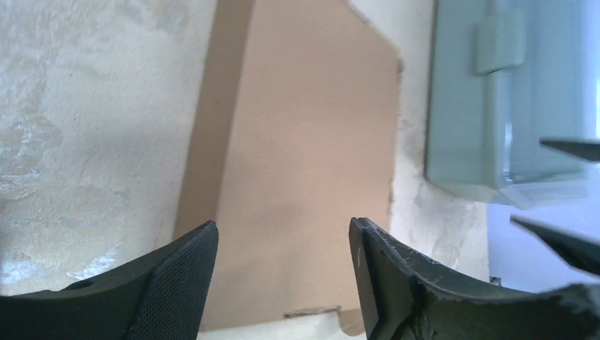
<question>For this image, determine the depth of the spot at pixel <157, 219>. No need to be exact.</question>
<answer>roughly 8 inches</answer>
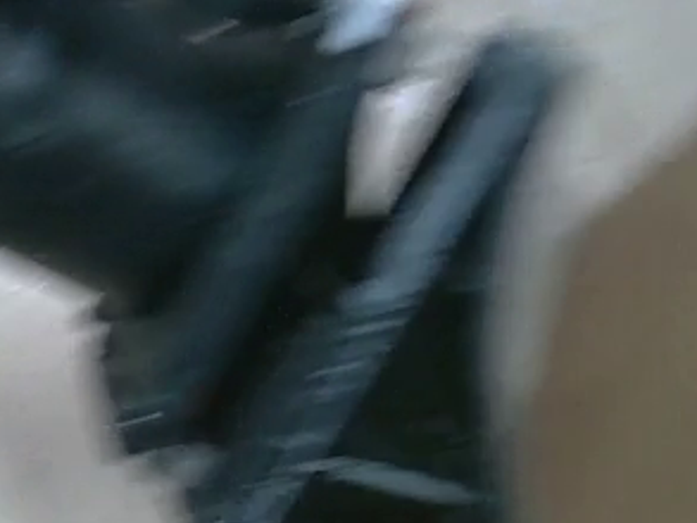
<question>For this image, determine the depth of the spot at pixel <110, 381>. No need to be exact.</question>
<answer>roughly 8 inches</answer>
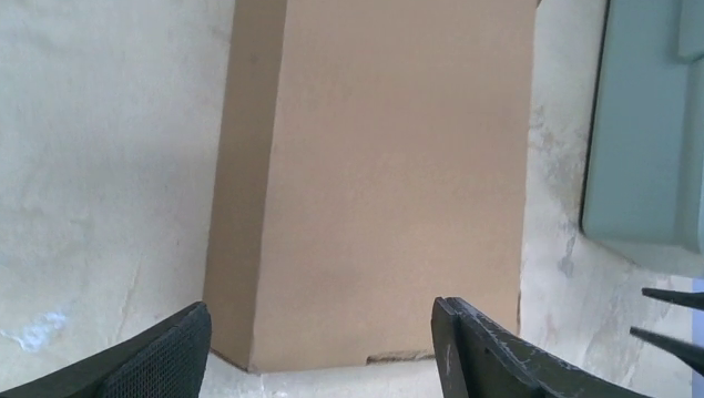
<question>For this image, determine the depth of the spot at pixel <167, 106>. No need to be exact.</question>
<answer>roughly 9 inches</answer>
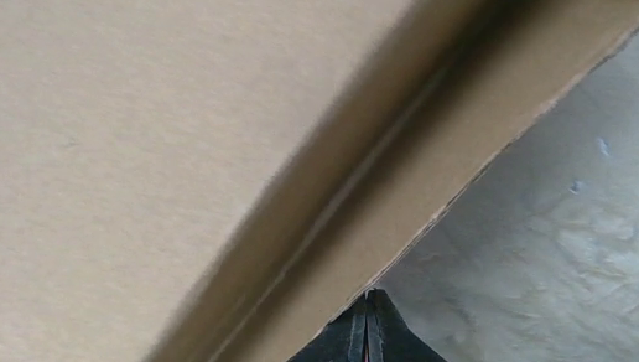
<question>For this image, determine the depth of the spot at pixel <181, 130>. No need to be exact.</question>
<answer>roughly 5 inches</answer>
